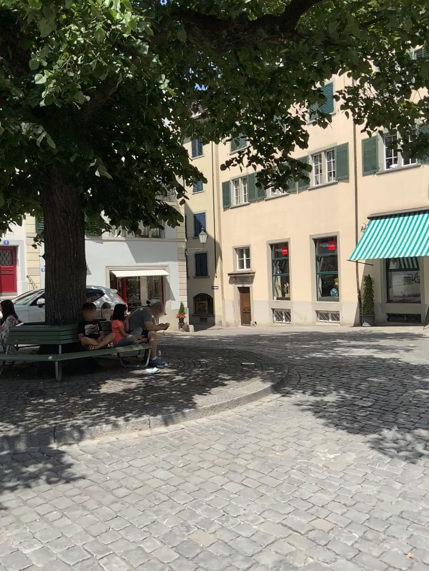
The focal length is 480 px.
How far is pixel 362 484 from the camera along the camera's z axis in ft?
10.6

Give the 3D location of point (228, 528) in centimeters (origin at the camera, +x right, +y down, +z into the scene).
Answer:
(7, 140, 273)

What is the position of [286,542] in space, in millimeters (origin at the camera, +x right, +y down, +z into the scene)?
(387, 1417, 2611)

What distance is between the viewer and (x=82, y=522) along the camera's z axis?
2.83 m

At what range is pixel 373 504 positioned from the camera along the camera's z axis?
118 inches

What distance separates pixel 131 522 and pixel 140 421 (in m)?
1.74

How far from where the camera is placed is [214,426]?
4391mm

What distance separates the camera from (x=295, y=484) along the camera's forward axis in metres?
3.25

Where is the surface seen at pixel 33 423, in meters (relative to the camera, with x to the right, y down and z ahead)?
(-1.74, 1.34, 4.55)

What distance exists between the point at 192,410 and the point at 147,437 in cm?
82

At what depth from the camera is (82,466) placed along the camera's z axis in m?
3.62

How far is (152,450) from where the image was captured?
3.85m

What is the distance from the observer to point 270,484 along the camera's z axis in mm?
3254

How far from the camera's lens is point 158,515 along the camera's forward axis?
2885mm
